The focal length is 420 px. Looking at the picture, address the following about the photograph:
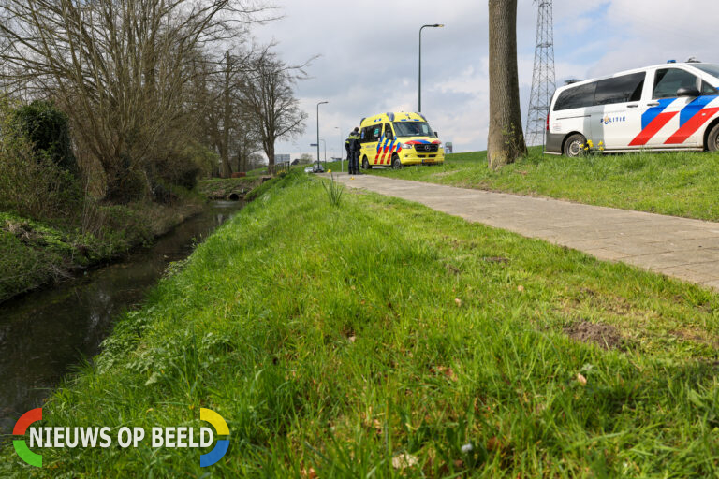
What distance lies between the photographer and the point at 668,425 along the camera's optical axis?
4.92ft

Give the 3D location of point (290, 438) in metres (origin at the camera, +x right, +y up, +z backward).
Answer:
(-0.29, -0.82, -1.75)

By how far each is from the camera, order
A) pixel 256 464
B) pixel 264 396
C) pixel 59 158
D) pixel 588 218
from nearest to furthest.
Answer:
pixel 256 464 → pixel 264 396 → pixel 588 218 → pixel 59 158

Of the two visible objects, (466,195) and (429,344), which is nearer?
(429,344)

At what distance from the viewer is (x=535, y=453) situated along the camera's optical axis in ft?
4.77

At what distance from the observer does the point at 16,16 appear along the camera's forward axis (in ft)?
38.7

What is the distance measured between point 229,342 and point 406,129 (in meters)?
18.7

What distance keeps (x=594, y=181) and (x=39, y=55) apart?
16.0 meters

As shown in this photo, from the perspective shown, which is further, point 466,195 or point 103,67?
point 103,67

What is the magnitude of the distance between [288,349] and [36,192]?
10.8m

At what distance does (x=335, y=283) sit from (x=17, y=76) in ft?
49.3

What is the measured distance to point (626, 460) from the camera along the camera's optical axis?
1.38m

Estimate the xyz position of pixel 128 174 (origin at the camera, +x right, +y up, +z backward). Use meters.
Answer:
(-8.33, 2.35, -15.27)

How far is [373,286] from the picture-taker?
305 centimetres

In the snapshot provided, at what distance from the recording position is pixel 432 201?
8016 millimetres

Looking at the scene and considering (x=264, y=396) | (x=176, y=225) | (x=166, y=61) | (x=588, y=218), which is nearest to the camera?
(x=264, y=396)

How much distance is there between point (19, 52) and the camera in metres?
13.0

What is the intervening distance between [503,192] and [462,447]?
26.9 feet

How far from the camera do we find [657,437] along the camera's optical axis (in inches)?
56.6

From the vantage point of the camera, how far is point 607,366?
1812 mm

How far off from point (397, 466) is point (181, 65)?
57.9ft

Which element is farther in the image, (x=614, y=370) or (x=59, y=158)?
(x=59, y=158)

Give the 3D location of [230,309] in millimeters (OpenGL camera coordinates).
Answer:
(-1096, -594, -3600)
